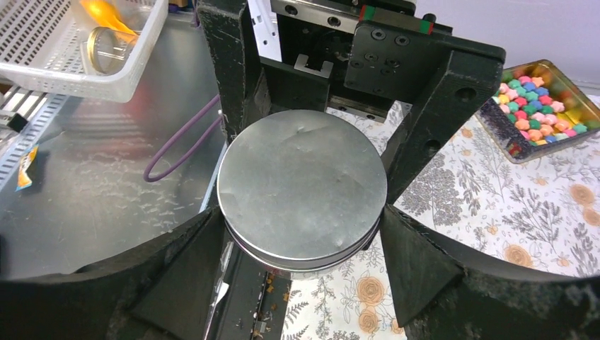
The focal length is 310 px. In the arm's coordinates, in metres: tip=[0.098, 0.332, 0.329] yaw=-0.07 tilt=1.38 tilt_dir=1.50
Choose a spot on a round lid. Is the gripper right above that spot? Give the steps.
Round lid: at (303, 180)
Going straight down, the gripper lands at: (301, 211)
Error right in the image ≈ 0.001 m
Error up in the image ≈ 0.011 m
Image right, in the arm's axes = (cos(yaw), sin(yaw)) = (cos(-0.07), sin(-0.07)) = (0.998, -0.070)
Image up, in the arm's axes = (-sin(yaw), cos(yaw)) = (0.070, 0.998)
Move = error right * image right + error up * image up = 0.001 * (0.998, -0.070) + 0.011 * (0.070, 0.998) = (0.002, 0.011) m
Goal = tip + move = (0.098, 0.332) + (0.002, 0.011) = (0.100, 0.343) m
Distance to move = sqrt(0.002^2 + 0.011^2) = 0.011 m
Lined up (within 0.02 m)? 0.011 < 0.02, so yes
